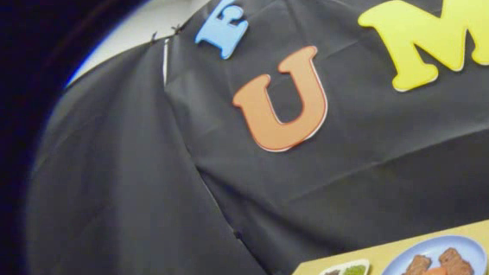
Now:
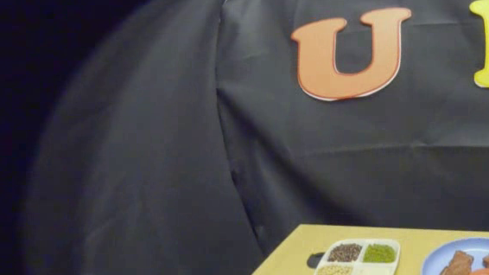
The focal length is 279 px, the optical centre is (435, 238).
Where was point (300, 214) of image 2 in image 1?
[303, 254]
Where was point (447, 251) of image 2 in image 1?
[406, 258]
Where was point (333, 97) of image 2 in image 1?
[288, 146]
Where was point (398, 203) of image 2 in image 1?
[377, 221]
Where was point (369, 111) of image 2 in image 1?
[320, 148]
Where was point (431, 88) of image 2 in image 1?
[361, 109]
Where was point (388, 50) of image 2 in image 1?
[312, 89]
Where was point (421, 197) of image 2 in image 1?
[393, 211]
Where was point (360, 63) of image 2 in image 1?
[296, 109]
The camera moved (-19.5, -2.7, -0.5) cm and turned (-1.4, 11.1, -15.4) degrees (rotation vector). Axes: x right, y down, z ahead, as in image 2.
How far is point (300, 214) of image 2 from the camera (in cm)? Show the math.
In image 1: (303, 254)
Lens distortion: too large to triangulate
Estimated depth ≈ 80.1 cm
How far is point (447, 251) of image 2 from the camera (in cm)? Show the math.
In image 1: (406, 258)
Lens distortion: small
Corrected for the turn = (406, 258) rotated by (1.4, -11.1, 15.4) degrees = (347, 236)
Shift in x = 347 - 447 = -100 px
Pixels from centre = 347 - 435 = -88 px
Depth = (focal length · move right - pixels from centre · move ahead) / shift = (279 · (-19.5) - (-88) · (-0.5)) / (-100) = (-5440.5 - 44) / (-100) = -5484.5 / (-100) = 54.8 cm
